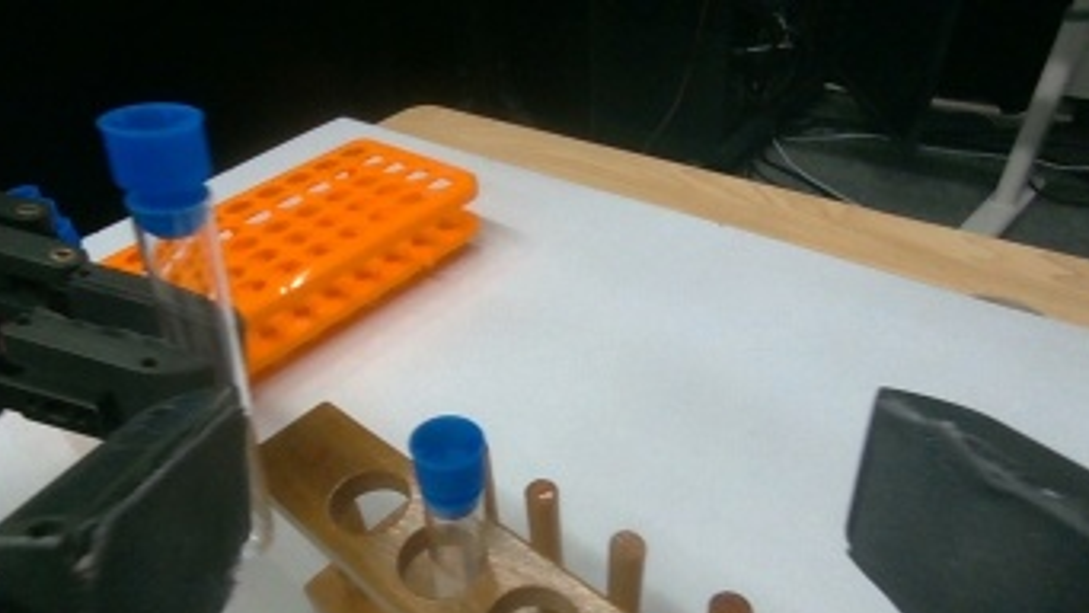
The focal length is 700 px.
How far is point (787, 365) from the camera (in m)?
0.330
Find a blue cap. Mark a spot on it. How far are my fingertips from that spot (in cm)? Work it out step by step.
Where the fingertips would meet: at (532, 423), depth ≈ 11.2 cm
Blue cap: at (448, 448), depth ≈ 14.9 cm
Forward = object depth - fingertip depth = 14.9 - 11.2 = 3.7 cm
Right of the fingertips ≈ -1.5 cm
Down from the fingertips ≈ 0.8 cm
Distance = sqrt(forward^2 + right^2 + down^2) = sqrt(3.7^2 + (-1.5)^2 + 0.8^2) = 4.1 cm
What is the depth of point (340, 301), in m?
0.388
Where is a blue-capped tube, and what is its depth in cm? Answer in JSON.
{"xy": [158, 151], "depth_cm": 11.4}
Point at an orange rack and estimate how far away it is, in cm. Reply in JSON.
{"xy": [340, 231], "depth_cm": 39.2}
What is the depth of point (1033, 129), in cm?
134.1
